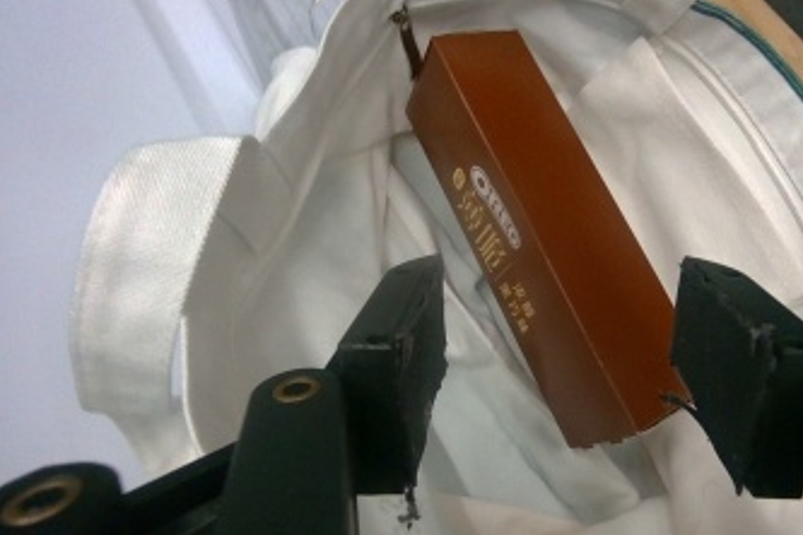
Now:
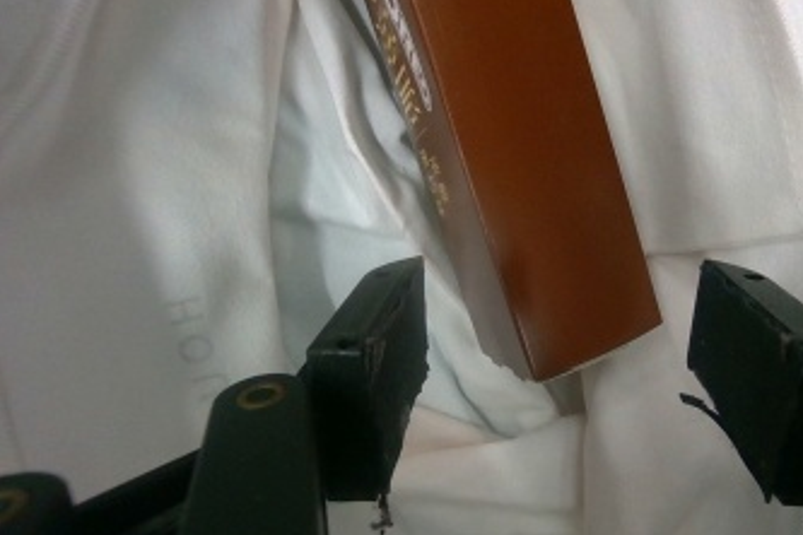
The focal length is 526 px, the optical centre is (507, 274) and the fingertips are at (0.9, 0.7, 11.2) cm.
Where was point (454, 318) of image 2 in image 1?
[537, 424]
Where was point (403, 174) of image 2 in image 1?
[484, 315]
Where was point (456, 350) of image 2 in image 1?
[543, 452]
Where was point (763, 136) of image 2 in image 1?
[741, 242]
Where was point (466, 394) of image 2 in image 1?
[560, 495]
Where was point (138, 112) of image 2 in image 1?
[304, 276]
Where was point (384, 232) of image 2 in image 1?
[472, 359]
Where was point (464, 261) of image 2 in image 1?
[543, 363]
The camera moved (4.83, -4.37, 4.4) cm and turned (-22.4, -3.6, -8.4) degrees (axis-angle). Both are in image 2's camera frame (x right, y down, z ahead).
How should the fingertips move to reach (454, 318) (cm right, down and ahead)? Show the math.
Match in image 1: (537, 424)
Lens distortion: small
Corrected for the turn = (537, 424) rotated by (22.4, 3.6, 8.4) degrees = (562, 220)
Disparity in x = 562 − 454 = 108 px
Pixels from centre = 562 − 507 = 55 px
Depth = (focal length × move right − pixels from centre × move ahead) ÷ disparity = (526 × 4.83 − 55 × 4.4) ÷ 108 = (2540.58 − 242) ÷ 108 = 2298.58 ÷ 108 = 21.3 cm
Right of the camera = (x − centre x) × depth ÷ focal length = (454 − 507) × 21.3 ÷ 526 = -2.1 cm
Down from the camera = (y − centre y) × depth ÷ focal length = (318 − 274) × 21.3 ÷ 526 = 1.8 cm
Offset = (right, down, depth) − fingertips = (-2.1, 1.8, 21.3) − (0.9, 0.7, 11.2) = (-3.0, 1.1, 10.1) cm
Would closing now pinch that exact spot? no
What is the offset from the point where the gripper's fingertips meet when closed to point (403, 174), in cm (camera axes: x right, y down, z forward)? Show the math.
Match in image 1: (484, 315)
Lens distortion: small
Corrected for the turn = (484, 315) rotated by (22.4, 3.6, 8.4) degrees = (527, 103)
Disparity in x = 527 − 403 = 124 px
Pixels from centre = 527 − 507 = 20 px
Depth = (focal length × move right − pixels from centre × move ahead) ÷ disparity = (526 × 4.83 − 20 × 4.4) ÷ 124 = (2540.58 − 88) ÷ 124 = 2452.58 ÷ 124 = 19.8 cm
Right of the camera = (x − centre x) × depth ÷ focal length = (403 − 507) × 19.8 ÷ 526 = -3.9 cm
Down from the camera = (y − centre y) × depth ÷ focal length = (174 − 274) × 19.8 ÷ 526 = -3.8 cm
Offset = (right, down, depth) − fingertips = (-3.9, -3.8, 19.8) − (0.9, 0.7, 11.2) = (-4.8, -4.5, 8.6) cm
Would closing now pinch that exact spot? no
